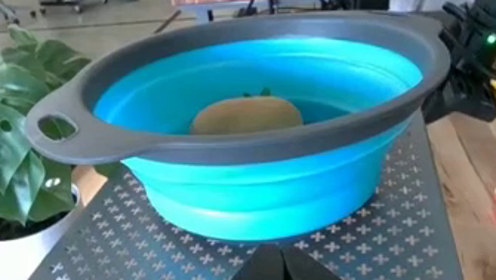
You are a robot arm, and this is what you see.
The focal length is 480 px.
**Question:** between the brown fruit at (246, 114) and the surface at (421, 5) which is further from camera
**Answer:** The surface at (421, 5).

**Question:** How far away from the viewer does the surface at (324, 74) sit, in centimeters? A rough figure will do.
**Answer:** 33 centimeters.

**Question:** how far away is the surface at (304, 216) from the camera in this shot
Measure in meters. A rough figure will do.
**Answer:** 0.23 meters.

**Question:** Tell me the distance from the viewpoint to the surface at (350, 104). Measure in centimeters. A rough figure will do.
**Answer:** 32 centimeters.

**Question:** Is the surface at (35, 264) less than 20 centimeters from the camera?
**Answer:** Nope.

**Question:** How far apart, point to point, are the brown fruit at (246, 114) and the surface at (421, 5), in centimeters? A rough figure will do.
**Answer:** 165 centimeters.

